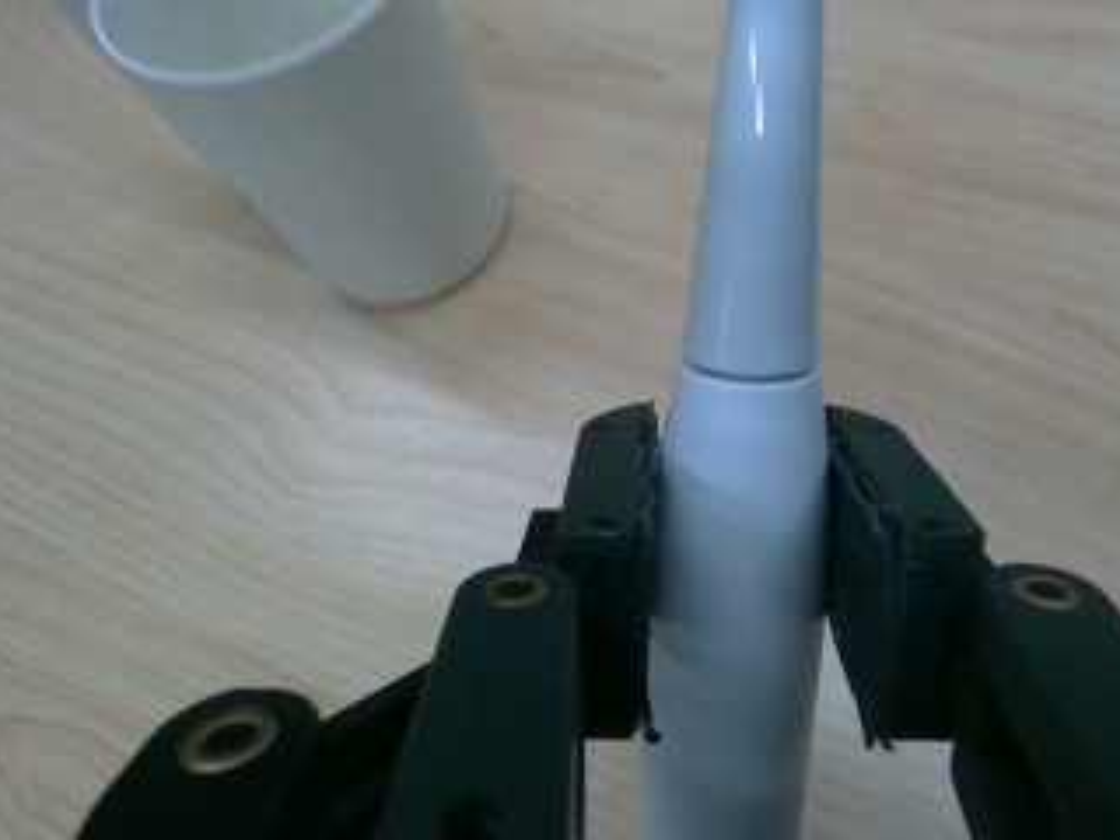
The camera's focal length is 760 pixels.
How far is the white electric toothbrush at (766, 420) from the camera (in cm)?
8.9
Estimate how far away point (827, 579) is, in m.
0.093
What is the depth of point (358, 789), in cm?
6.2
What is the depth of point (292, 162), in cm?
18.4
